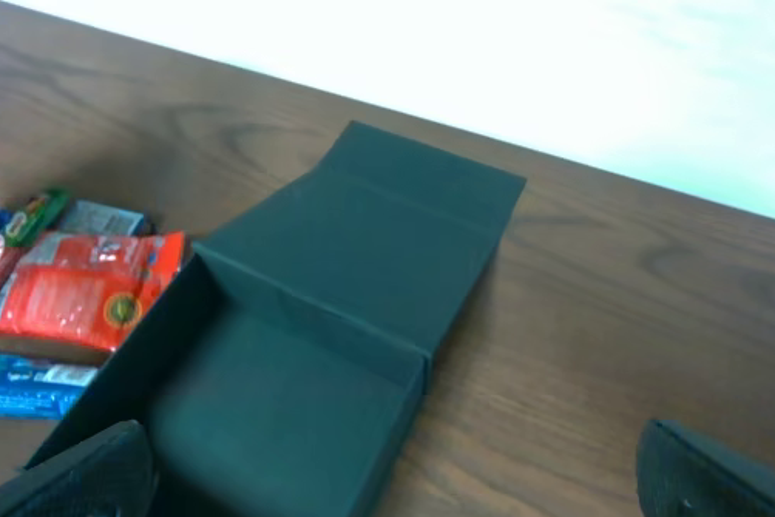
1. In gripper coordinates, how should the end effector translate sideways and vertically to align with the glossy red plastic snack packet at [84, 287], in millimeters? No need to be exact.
left: 252 mm and down: 110 mm
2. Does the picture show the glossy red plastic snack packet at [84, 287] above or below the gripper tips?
above
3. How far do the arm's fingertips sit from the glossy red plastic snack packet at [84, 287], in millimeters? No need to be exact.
405 mm
